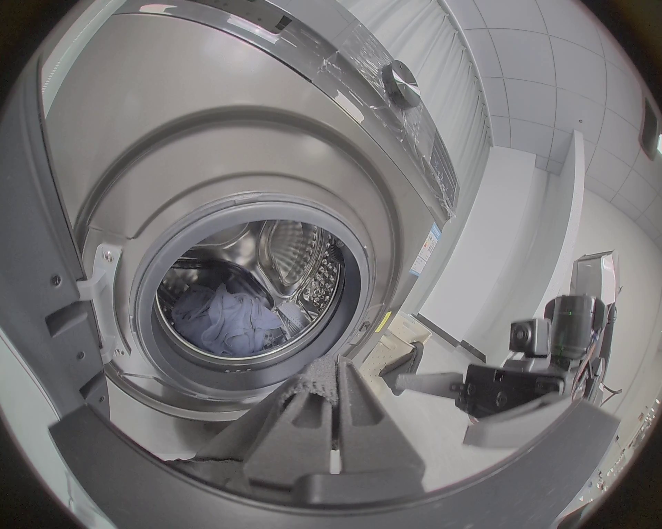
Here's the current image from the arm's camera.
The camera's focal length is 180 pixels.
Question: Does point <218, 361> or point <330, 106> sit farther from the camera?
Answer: Of point <218, 361> and point <330, 106>, the one sitting further away is point <218, 361>.

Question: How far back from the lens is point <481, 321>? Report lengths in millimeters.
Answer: Point <481, 321> has a depth from the camera of 1801 mm.

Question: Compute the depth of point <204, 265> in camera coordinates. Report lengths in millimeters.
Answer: Point <204, 265> is at a depth of 389 mm.

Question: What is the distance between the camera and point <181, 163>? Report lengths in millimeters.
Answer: The depth at point <181, 163> is 96 mm.

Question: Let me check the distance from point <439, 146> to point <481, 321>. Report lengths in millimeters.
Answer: The straight-line distance between point <439, 146> and point <481, 321> is 2529 mm.

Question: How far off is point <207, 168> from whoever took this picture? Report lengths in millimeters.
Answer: Point <207, 168> sits 110 mm from the camera.

